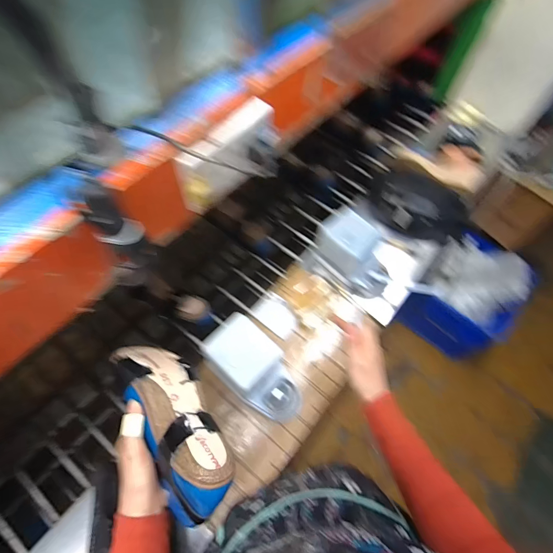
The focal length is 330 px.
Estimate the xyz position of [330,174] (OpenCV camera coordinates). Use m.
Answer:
(0.147, -0.279, 0.917)

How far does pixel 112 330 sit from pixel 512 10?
57.15 inches

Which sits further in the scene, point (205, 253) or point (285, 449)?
point (205, 253)

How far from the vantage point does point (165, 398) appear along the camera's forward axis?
1.272ft

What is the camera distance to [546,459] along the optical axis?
1.40 metres

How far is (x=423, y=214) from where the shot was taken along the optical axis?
828mm

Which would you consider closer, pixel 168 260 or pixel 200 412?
pixel 200 412

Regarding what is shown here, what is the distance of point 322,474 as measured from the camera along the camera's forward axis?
505 millimetres

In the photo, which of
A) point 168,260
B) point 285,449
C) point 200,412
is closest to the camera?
point 200,412

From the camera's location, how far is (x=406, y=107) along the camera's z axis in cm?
120.8

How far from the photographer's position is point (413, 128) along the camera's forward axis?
3.877ft

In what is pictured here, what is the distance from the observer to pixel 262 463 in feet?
1.89

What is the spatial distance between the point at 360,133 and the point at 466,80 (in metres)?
0.39

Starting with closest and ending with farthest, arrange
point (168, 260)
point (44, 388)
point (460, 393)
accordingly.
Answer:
point (44, 388) → point (168, 260) → point (460, 393)

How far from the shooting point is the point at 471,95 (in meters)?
1.09

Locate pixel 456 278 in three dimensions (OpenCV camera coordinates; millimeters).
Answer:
(758, 13, 1382)

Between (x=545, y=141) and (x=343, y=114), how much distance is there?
746 millimetres

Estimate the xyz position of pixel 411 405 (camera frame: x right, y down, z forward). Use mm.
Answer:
(627, 600, 1492)

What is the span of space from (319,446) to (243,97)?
4.295 ft

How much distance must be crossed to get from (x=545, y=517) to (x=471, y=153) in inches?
57.86

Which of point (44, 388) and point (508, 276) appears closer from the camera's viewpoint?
point (44, 388)

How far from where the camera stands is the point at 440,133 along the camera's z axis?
1.13m

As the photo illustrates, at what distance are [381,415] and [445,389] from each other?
4.156 feet
